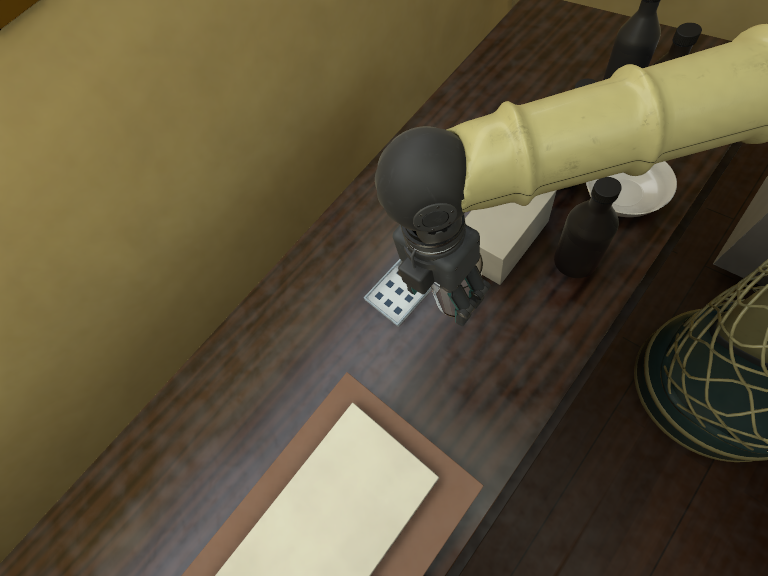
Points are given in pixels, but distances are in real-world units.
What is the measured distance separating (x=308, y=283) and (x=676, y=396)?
1.374m

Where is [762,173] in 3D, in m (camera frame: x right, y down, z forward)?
(1.840, -0.557, 2.013)

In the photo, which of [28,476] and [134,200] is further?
[28,476]

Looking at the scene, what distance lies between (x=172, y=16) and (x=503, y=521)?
2.045m

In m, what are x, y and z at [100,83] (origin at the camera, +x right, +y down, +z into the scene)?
(-0.765, -0.552, 1.117)

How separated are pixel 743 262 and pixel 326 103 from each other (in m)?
1.846

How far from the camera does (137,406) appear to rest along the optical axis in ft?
6.059

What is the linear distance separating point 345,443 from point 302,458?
0.331 feet

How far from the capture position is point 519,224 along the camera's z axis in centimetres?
84.7

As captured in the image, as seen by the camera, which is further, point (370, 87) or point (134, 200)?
point (370, 87)

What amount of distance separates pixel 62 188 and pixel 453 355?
3.879 feet

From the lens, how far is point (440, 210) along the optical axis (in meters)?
0.329

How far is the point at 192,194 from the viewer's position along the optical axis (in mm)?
1505

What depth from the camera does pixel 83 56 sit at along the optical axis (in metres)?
1.059

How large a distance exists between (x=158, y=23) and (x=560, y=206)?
1186 millimetres

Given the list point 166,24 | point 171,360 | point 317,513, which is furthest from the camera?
point 171,360

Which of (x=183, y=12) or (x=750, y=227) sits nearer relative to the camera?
(x=183, y=12)

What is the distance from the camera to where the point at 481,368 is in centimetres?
86.0

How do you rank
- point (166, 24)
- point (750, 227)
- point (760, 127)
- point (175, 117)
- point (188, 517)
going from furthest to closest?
point (750, 227) > point (175, 117) > point (166, 24) > point (188, 517) > point (760, 127)

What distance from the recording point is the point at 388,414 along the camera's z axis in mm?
844

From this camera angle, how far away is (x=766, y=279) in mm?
1681

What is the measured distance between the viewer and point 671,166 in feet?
3.168

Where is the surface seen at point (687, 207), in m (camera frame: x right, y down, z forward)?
(0.671, -0.178, 0.916)
